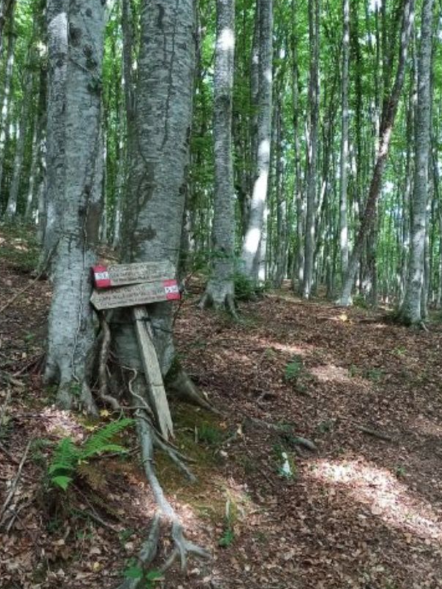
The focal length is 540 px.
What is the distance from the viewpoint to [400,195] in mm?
28781

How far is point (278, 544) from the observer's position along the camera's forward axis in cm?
398

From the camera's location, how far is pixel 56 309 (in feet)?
14.8

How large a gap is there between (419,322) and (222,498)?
7583mm

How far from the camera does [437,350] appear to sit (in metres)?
8.85

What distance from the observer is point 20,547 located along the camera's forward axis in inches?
129

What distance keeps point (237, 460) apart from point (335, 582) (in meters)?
1.38

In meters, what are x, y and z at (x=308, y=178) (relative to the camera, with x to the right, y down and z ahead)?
(2.59, -3.39, 15.90)

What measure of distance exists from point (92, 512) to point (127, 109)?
11043mm

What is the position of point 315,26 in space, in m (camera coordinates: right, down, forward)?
(2.66, -7.43, 15.29)

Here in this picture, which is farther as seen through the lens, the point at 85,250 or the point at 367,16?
the point at 367,16

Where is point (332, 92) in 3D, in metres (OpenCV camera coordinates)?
(4.18, -7.45, 20.14)

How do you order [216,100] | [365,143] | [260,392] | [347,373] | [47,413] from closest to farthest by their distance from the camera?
1. [47,413]
2. [260,392]
3. [347,373]
4. [216,100]
5. [365,143]

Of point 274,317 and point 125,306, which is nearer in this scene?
point 125,306

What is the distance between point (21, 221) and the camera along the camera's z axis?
85.7ft

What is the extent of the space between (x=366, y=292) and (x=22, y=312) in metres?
25.4

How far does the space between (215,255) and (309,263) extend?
37.7 feet

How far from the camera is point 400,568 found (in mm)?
3962

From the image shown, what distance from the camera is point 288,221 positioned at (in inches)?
1038

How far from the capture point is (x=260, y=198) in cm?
1133

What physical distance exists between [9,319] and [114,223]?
1810 centimetres

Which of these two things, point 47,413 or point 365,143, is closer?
point 47,413

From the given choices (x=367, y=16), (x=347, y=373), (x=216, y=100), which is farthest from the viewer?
(x=367, y=16)
